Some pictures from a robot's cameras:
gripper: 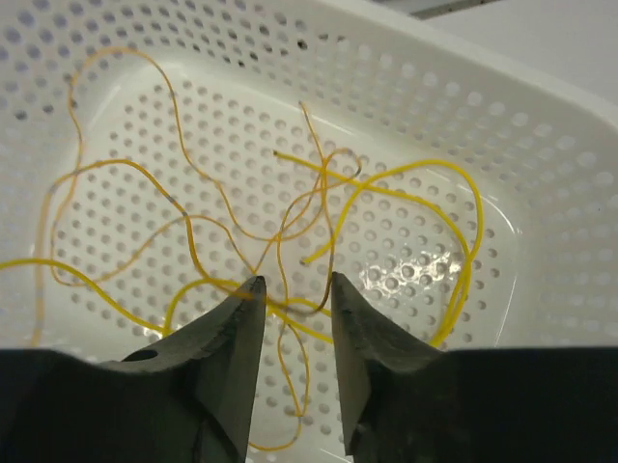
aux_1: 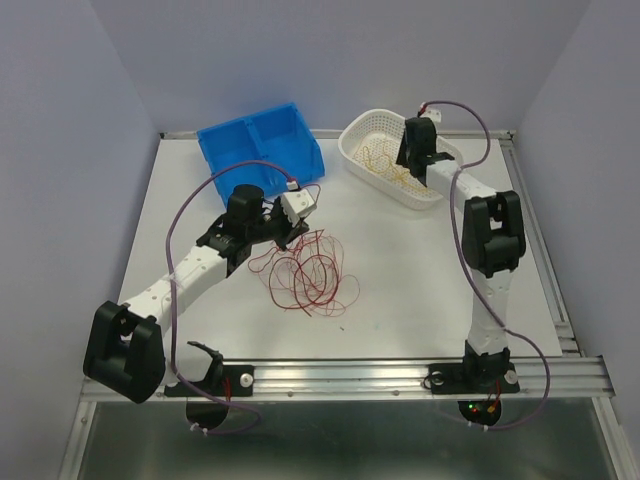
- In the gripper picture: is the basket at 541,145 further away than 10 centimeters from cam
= Yes
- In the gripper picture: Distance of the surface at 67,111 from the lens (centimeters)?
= 24.5
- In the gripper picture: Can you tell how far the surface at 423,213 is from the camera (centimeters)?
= 24.0
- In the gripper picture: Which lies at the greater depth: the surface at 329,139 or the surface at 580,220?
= surface at 329,139
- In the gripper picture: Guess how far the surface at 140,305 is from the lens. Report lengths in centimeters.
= 24.2
